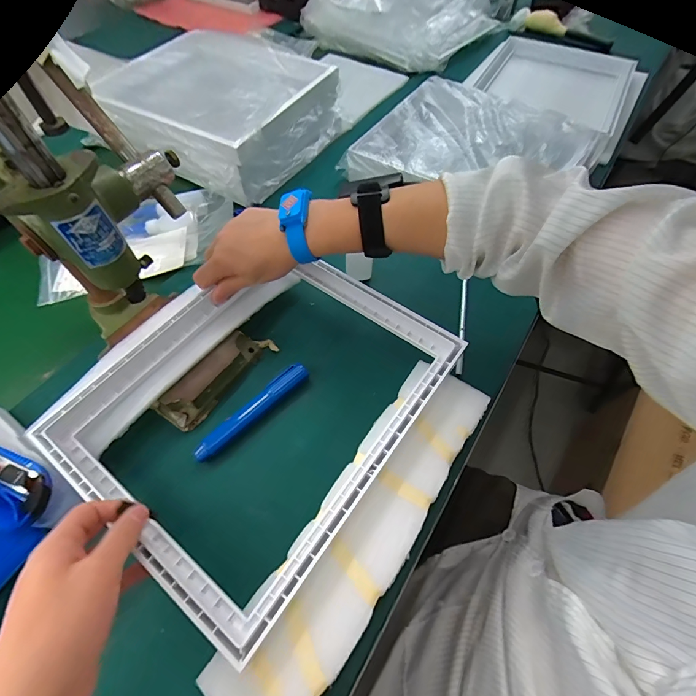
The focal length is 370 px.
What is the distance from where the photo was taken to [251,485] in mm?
375

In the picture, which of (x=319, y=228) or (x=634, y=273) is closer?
(x=634, y=273)

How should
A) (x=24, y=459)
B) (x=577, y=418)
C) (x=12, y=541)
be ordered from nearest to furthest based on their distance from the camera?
(x=12, y=541) → (x=24, y=459) → (x=577, y=418)

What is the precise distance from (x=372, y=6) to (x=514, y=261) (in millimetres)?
863

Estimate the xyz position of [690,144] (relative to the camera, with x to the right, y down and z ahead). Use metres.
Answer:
(1.131, -0.672, 1.229)

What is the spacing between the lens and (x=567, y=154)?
0.631 meters

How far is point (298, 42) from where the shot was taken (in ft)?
2.703

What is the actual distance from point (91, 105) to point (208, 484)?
0.343 m

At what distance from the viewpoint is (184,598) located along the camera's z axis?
272 mm

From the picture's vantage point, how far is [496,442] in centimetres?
116.3

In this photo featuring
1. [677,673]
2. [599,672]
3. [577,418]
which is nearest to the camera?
[677,673]

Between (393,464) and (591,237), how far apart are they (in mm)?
244

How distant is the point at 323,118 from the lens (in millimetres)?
625

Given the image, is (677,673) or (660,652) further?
(660,652)

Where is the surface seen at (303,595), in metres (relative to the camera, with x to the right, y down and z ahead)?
(-0.034, 0.191, 0.287)

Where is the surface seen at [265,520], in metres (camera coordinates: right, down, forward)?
(-0.079, 0.165, 0.355)

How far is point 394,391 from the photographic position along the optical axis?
16.31 inches

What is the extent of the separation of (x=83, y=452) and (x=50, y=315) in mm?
437

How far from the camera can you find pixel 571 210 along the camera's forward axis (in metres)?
0.279

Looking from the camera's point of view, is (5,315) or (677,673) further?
(5,315)

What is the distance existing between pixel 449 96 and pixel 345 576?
706 millimetres

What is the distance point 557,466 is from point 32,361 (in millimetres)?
1374

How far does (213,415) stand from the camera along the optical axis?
41.2cm
